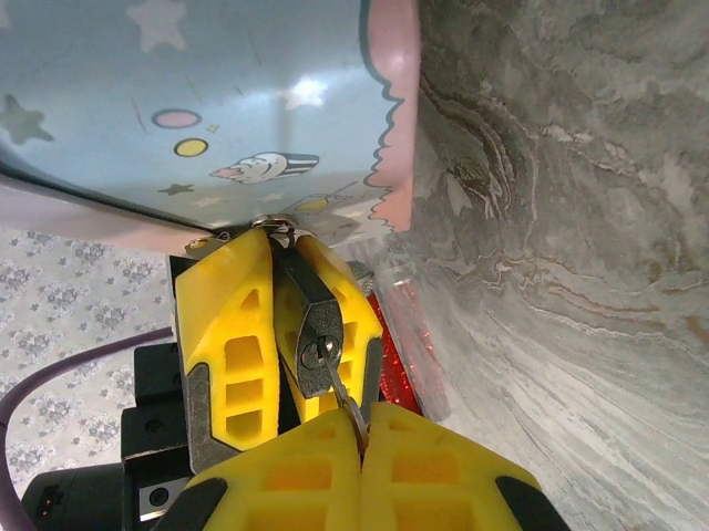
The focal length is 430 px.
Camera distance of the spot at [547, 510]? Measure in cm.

I'd say 5.5cm.

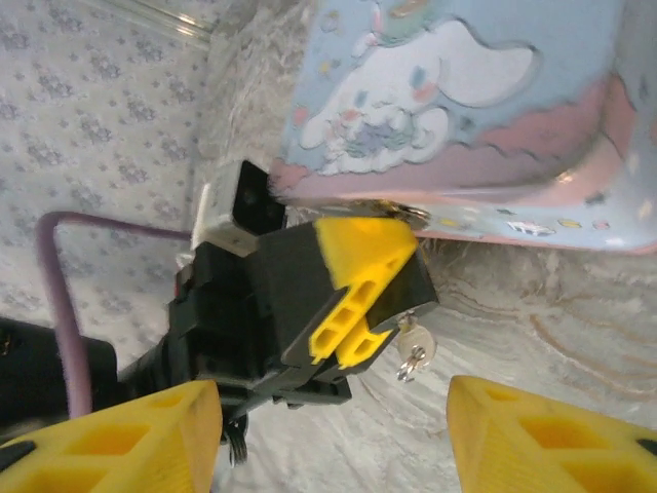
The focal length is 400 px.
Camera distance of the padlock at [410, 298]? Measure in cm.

I'd say 16.0cm.

